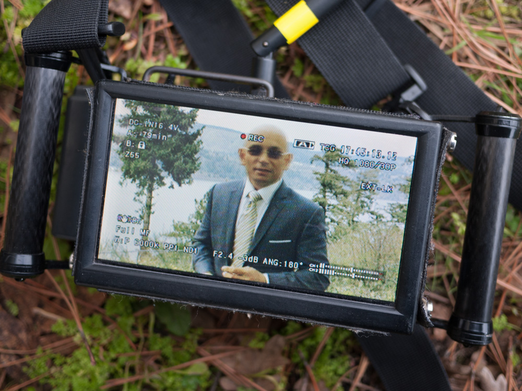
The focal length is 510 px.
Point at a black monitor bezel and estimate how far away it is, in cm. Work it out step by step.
Pixel: (242, 291)
Endpoints: (83, 192), (428, 239)
Span in the image = sqrt((428 - 83)^2 + (239 - 192)^2) = 348 px
Physical span ≈ 18.3 cm
Depth = focal length * physical span / span in the image = 510 * 18.3 / 348 = 26.8 cm
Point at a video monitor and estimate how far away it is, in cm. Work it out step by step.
Pixel: (254, 202)
Endpoints: (87, 183), (427, 217)
Span in the image = sqrt((427 - 87)^2 + (217 - 183)^2) = 342 px
Physical span ≈ 18.0 cm
Depth = focal length * physical span / span in the image = 510 * 18.0 / 342 = 26.8 cm
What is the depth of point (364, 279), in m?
0.27
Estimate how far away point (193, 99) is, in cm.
26.6
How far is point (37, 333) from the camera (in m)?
0.34
